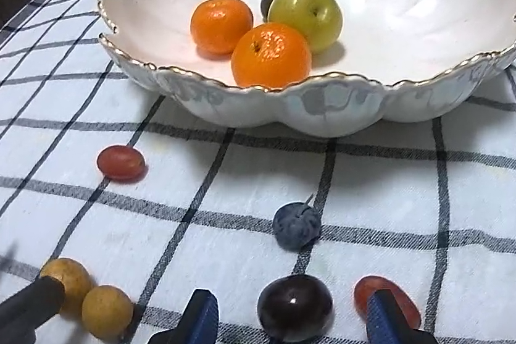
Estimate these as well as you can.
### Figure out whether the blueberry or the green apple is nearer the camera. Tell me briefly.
The blueberry.

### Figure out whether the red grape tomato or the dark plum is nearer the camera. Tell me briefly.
The dark plum.

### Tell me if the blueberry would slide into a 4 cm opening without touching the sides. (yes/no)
yes

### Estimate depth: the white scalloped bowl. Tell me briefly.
15.8 cm.

